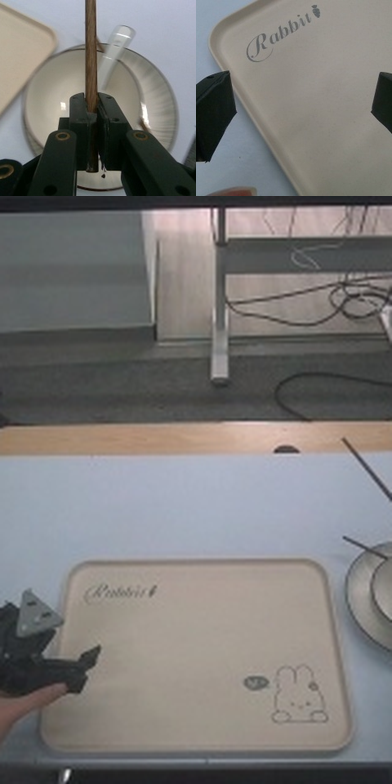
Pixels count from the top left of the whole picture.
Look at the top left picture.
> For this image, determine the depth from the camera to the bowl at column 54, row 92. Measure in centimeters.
around 19.4cm
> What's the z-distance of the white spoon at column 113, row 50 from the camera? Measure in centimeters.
around 18.4cm
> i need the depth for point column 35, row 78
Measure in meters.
around 0.176m
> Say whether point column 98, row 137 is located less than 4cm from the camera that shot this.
nope
